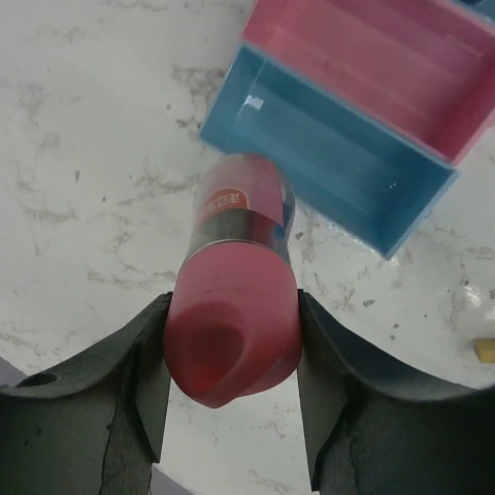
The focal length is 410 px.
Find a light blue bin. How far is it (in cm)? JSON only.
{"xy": [349, 165], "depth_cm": 34.3}
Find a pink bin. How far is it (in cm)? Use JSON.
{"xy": [424, 66], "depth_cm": 30.6}
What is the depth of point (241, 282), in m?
0.12
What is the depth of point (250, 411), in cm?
45.0
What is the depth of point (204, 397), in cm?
11.2
